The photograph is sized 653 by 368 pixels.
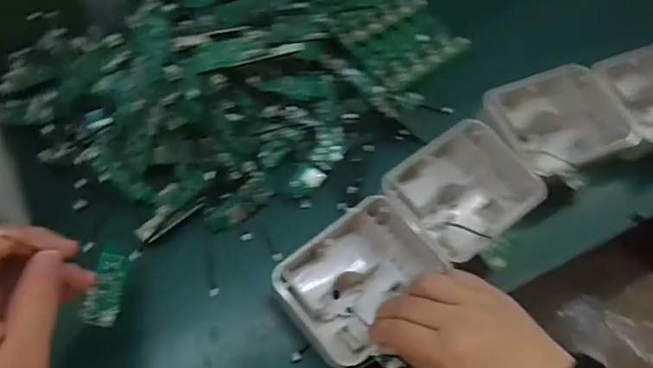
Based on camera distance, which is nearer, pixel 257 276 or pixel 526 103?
pixel 257 276

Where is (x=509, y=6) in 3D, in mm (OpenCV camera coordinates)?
(302, -294, 897)

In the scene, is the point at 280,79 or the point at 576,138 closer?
the point at 280,79

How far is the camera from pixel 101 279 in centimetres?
34.9

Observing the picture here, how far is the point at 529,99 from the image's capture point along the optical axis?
1.809 feet

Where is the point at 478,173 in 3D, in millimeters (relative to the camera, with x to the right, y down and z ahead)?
(143, -9, 491)

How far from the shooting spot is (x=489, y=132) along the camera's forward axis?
486mm

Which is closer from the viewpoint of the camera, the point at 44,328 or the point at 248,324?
the point at 44,328

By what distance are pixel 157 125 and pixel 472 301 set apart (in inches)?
11.62

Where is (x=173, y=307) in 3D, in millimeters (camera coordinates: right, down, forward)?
(-132, 105, 405)

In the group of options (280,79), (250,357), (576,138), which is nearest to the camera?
(250,357)

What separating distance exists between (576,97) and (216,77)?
36.3 centimetres

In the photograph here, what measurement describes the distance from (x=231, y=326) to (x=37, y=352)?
0.584ft

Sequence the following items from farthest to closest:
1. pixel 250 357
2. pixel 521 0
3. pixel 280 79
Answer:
pixel 521 0 > pixel 280 79 > pixel 250 357

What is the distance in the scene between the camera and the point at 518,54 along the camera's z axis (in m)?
0.906

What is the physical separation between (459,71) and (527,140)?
446 millimetres

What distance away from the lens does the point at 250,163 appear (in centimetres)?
45.8

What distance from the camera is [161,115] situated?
430 millimetres

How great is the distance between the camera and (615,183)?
1.750 feet

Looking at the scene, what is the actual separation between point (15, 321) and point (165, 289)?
0.557 feet

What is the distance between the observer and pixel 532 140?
1.776 feet

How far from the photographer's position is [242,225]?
447mm

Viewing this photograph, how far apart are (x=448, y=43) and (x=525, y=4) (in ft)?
1.266
